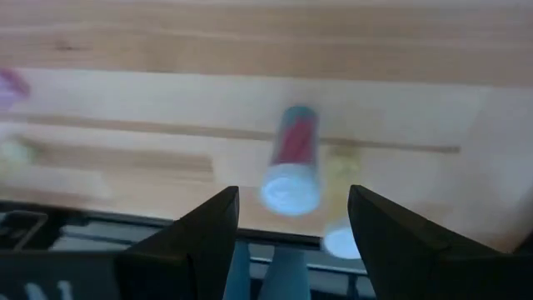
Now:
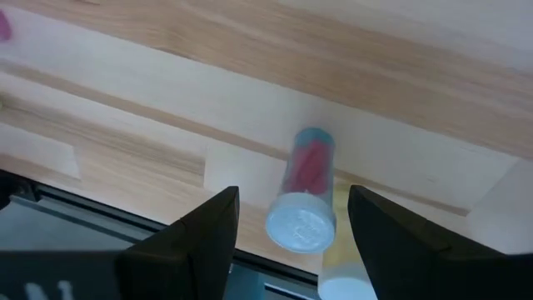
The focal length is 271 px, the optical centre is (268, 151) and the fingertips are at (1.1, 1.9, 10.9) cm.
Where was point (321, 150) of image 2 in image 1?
[303, 124]
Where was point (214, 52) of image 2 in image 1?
[192, 62]
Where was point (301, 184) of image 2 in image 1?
[287, 157]
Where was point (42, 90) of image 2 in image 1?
[63, 130]
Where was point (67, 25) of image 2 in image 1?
[67, 71]
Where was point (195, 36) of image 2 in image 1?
[171, 52]
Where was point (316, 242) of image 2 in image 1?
[307, 203]
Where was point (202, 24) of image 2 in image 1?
[174, 41]
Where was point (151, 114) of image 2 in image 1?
[155, 129]
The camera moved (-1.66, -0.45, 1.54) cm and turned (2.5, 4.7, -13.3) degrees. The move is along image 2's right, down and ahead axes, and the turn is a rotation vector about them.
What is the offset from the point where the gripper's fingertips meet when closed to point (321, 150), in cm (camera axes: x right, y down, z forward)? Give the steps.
In image 1: (303, 124)
Lens distortion: small
Corrected for the turn = (303, 124) rotated by (-2.5, -4.7, 13.3) degrees = (285, 142)
Disparity in x = 285 - 321 = -36 px
Pixels from centre = 285 - 268 = 17 px
Depth = (focal length * move right - pixels from centre * move ahead) / disparity = (271 * (-1.66) - 17 * 1.54) / (-36) = (-449.86 - 26.18) / (-36) = -476.04 / (-36) = 13.2 cm
Right of the camera = (x - centre x) * depth / focal length = (321 - 268) * 13.2 / 271 = 2.6 cm
Down from the camera = (y - centre y) * depth / focal length = (150 - 151) * 13.2 / 271 = 0.0 cm
Offset = (right, down, depth) - fingertips = (2.6, 0.0, 13.2) - (1.1, 1.9, 10.9) = (1.5, -1.9, 2.3) cm
Between the fingers? no
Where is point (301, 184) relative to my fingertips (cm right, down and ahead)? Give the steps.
In image 1: (287, 157)
Lens distortion: small
Corrected for the turn = (287, 157) rotated by (-2.5, -4.7, 13.3) degrees = (262, 170)
Disparity in x = 262 - 301 = -39 px
Pixels from centre = 262 - 268 = -6 px
Depth = (focal length * move right - pixels from centre * move ahead) / disparity = (271 * (-1.66) - (-6) * 1.54) / (-39) = (-449.86 - (-9.24)) / (-39) = -440.62 / (-39) = 11.3 cm
Right of the camera = (x - centre x) * depth / focal length = (301 - 268) * 11.3 / 271 = 1.4 cm
Down from the camera = (y - centre y) * depth / focal length = (184 - 151) * 11.3 / 271 = 1.4 cm
Offset = (right, down, depth) - fingertips = (1.4, 1.4, 11.3) - (1.1, 1.9, 10.9) = (0.3, -0.5, 0.4) cm
Between the fingers? maybe
